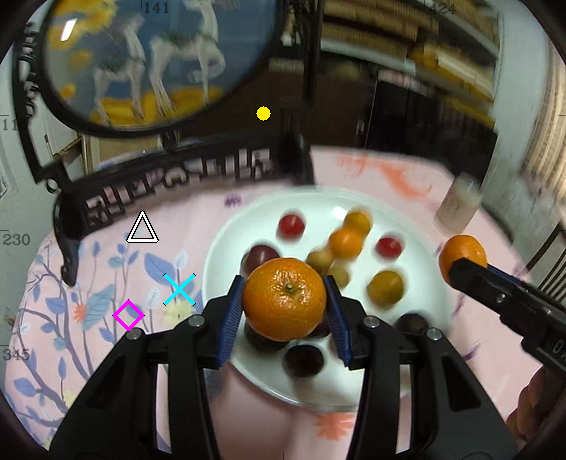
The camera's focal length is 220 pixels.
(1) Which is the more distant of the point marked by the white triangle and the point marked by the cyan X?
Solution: the point marked by the white triangle
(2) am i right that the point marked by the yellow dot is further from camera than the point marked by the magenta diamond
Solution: yes
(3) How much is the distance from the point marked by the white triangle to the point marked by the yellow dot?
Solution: 81.8cm
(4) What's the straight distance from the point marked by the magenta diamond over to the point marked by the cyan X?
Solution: 6.4cm
